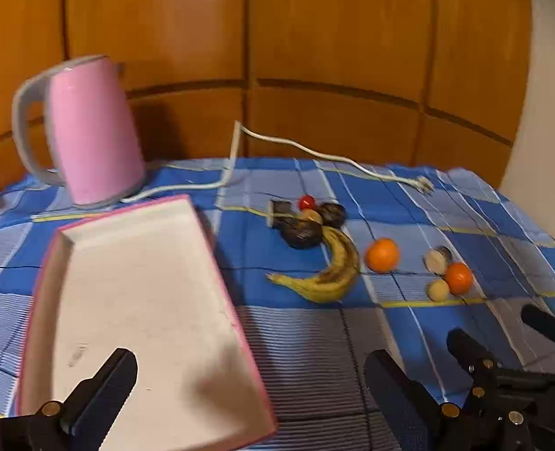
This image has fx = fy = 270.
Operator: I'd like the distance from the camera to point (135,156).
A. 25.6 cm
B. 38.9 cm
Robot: B
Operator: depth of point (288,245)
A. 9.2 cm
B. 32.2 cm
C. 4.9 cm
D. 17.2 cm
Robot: B
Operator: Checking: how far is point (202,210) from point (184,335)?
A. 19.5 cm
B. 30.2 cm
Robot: A
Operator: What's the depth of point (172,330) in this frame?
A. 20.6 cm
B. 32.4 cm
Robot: A
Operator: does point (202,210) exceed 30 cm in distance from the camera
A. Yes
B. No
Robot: A
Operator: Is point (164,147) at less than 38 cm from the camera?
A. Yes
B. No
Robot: B
